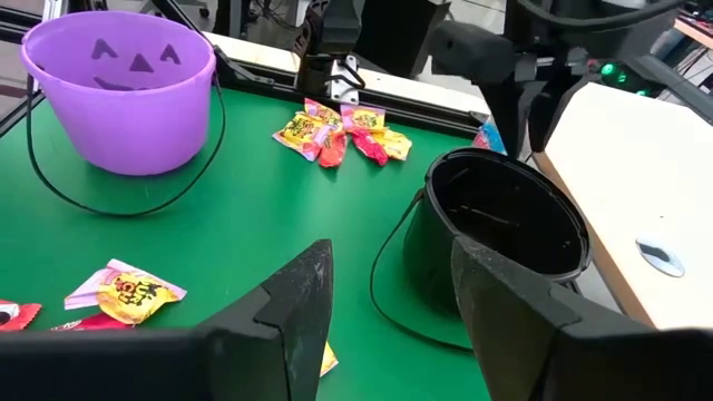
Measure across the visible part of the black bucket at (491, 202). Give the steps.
Real size ≈ 19.2 cm
Edges: (403, 245), (568, 200)
Size in the image = √((568 − 403)² + (245 − 200)²) = 171 px
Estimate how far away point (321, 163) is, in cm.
53.0
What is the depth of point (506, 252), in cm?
45.9
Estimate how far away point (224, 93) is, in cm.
60.1
